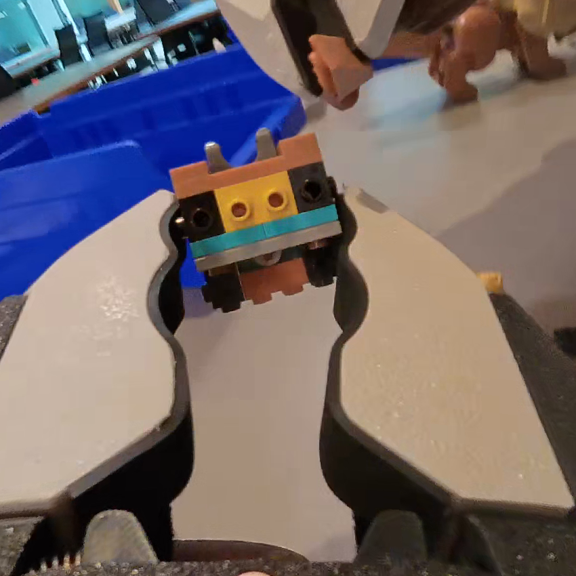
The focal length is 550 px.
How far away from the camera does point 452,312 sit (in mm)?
91

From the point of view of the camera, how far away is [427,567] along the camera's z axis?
2.24 inches

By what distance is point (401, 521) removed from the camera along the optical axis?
0.208 feet

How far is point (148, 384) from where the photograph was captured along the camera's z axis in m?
0.078

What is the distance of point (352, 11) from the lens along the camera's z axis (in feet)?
0.368

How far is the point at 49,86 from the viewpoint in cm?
262.5

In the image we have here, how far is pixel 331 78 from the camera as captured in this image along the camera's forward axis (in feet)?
0.384

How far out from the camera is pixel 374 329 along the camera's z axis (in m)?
0.087

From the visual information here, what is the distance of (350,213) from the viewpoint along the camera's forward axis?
11.6cm
